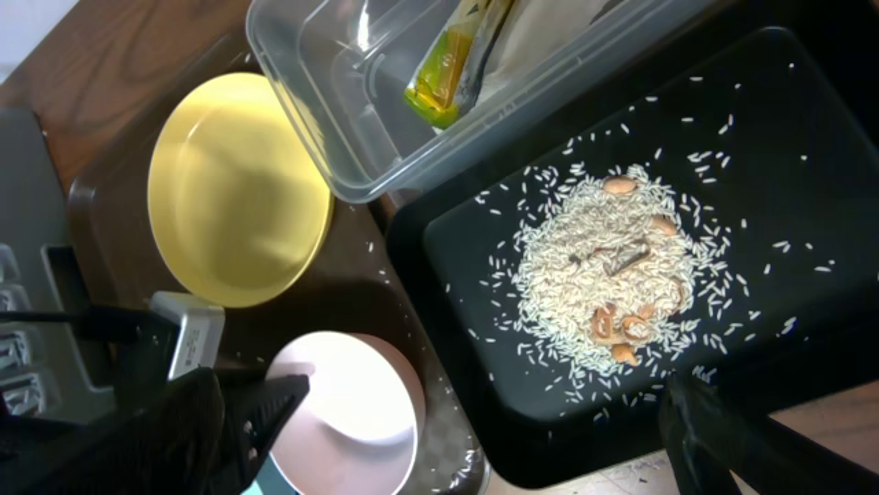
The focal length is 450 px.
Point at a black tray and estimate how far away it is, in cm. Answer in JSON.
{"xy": [783, 370], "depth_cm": 23.7}
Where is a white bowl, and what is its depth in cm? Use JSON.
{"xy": [346, 444], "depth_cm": 33.2}
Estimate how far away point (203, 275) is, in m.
0.380
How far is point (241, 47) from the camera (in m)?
0.360
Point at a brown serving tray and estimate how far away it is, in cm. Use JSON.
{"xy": [349, 300], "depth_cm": 33.8}
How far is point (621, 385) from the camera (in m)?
0.272
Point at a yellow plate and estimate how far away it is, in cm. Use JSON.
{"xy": [239, 197], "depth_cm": 37.1}
